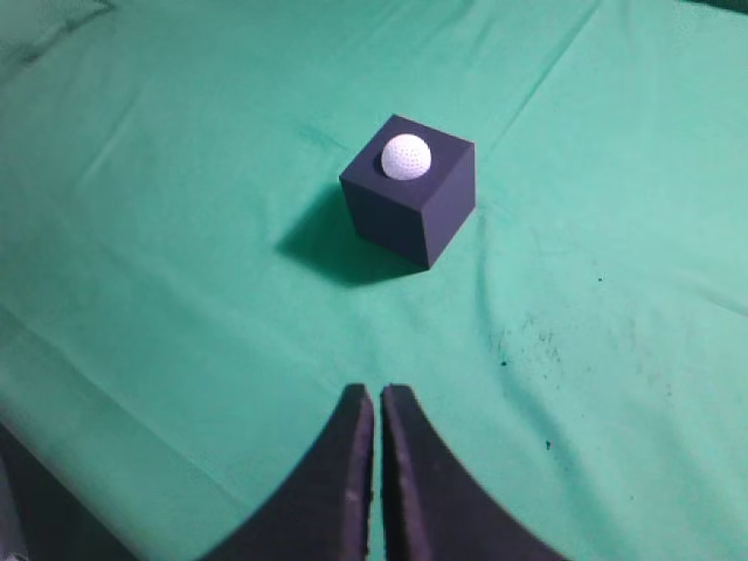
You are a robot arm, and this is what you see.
Q1. Does the ball measure under 2 cm across? Return JSON.
A1. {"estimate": false}

Q2. Please state how far the ball at (408, 158) has to travel left/right, up/down and forward/back, in directions relative to the camera, to get to the cube at (411, 210). I need it in cm. Count right and up and forward as positive. Return JSON.
A2. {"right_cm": 0.2, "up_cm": -4.2, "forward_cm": -0.9}

